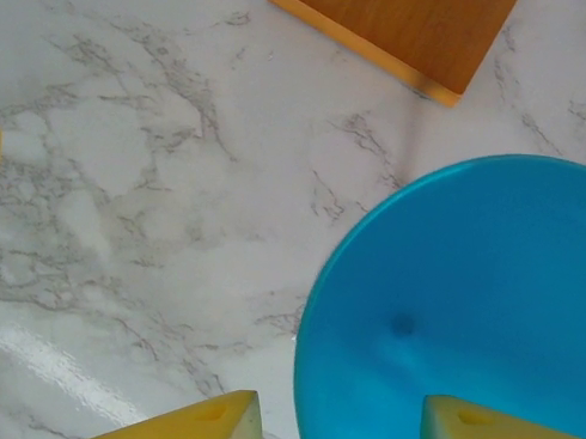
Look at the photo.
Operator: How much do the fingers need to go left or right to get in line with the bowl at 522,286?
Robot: right 3.8 cm
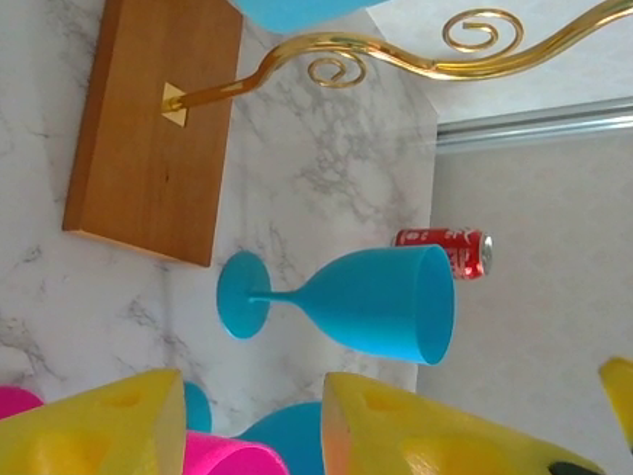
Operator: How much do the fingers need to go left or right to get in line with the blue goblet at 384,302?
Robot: right 8.2 cm
